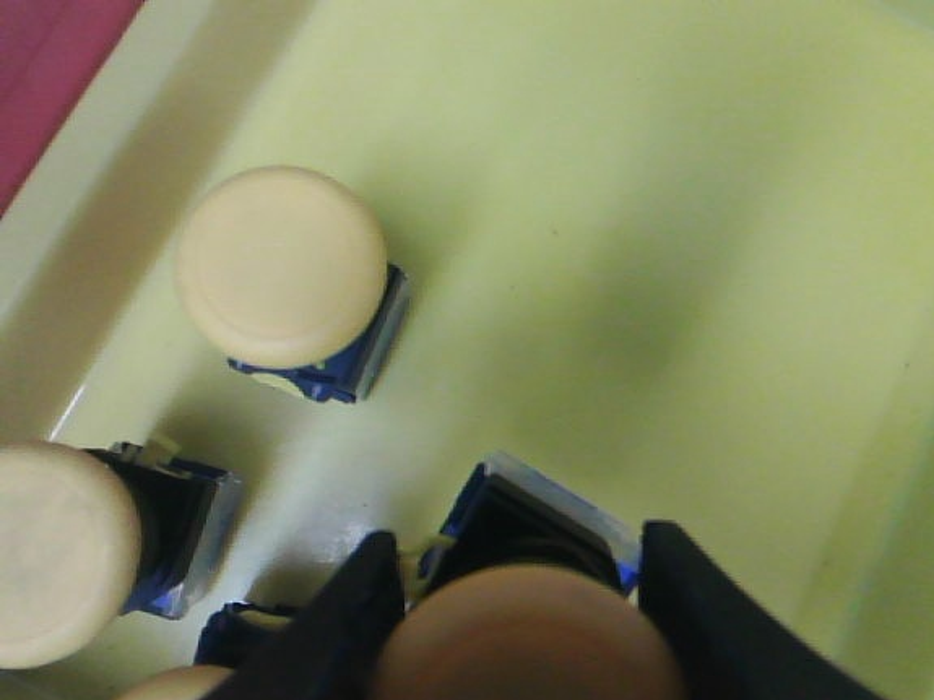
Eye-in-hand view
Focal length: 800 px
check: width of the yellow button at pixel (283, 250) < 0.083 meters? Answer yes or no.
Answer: Yes
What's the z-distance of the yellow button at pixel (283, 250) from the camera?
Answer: Roughly 14.9 centimeters
